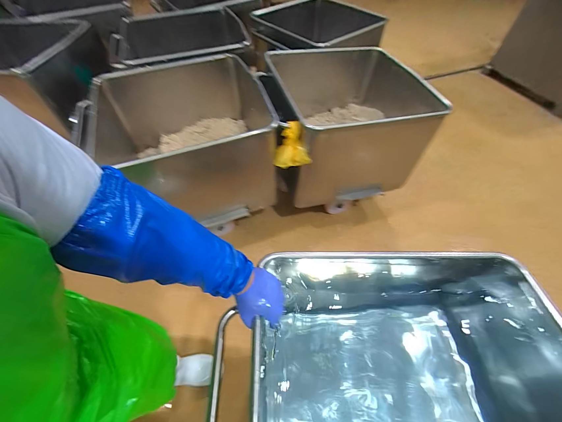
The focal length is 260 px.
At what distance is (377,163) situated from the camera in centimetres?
119.6

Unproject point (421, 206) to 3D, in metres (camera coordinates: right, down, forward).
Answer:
(0.909, -0.031, 1.676)

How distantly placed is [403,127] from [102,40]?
198.8cm

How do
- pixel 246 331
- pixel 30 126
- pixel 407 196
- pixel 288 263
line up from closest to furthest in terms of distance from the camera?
pixel 30 126 < pixel 288 263 < pixel 246 331 < pixel 407 196

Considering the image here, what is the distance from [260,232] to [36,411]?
127.8cm

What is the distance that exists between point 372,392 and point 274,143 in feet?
2.871

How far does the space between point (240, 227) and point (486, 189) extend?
5.567ft

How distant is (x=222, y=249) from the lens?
1.572ft

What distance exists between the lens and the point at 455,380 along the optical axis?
0.693 metres

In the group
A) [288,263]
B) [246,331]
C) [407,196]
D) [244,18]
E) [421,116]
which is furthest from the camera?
[407,196]

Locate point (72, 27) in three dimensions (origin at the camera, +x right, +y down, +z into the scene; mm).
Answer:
(-1214, -1068, 1504)

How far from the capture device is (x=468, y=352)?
0.719 metres

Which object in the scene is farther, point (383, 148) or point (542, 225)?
point (542, 225)

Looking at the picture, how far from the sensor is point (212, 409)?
1.588 feet

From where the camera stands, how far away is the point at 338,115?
163.4 centimetres

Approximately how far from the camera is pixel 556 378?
585 mm

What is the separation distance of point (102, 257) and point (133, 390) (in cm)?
43.0

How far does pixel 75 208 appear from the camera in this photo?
26.4 cm

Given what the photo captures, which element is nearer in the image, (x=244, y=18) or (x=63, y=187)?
(x=63, y=187)

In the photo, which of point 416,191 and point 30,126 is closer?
point 30,126

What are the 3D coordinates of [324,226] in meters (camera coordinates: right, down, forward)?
(0.254, 0.089, 1.507)

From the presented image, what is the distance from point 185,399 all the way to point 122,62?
1564 millimetres

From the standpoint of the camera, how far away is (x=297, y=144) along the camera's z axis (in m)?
1.025
